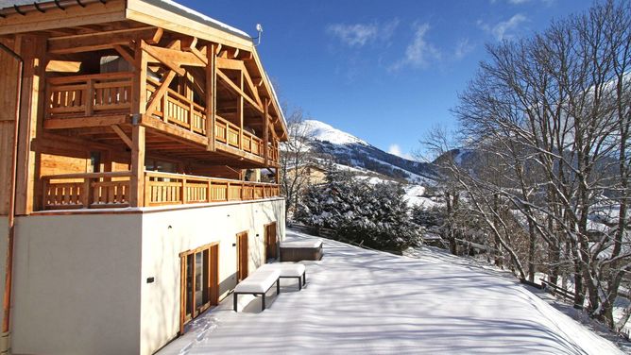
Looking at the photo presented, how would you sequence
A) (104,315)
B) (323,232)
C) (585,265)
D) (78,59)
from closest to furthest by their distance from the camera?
(104,315) < (78,59) < (585,265) < (323,232)

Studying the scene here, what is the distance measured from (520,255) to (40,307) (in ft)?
80.1

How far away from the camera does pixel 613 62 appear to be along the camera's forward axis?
12.5 m

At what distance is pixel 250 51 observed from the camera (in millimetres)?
11438

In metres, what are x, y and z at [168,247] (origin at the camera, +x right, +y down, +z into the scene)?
(-2.99, 1.43, 6.56)

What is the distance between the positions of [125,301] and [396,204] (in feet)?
70.7

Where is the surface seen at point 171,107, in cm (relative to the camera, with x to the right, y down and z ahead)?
(-349, -171, 781)

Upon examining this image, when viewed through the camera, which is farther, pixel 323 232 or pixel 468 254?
pixel 468 254

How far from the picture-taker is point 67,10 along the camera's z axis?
6.29 m

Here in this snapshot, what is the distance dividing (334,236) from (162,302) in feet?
61.0

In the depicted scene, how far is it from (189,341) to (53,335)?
243 centimetres

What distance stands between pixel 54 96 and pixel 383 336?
847 centimetres

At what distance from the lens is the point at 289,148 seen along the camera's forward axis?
32.4m

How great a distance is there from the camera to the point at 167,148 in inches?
404

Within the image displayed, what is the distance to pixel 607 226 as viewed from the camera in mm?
13039

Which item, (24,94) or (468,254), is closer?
(24,94)

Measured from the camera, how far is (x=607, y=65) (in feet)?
41.6

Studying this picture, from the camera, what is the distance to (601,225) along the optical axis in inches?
614

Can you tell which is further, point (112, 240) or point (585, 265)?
point (585, 265)

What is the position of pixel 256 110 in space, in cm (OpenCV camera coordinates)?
(-289, -326, 1577)

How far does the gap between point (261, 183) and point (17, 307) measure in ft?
29.5

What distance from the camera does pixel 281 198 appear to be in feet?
55.7

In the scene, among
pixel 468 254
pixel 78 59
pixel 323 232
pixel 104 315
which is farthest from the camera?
pixel 468 254
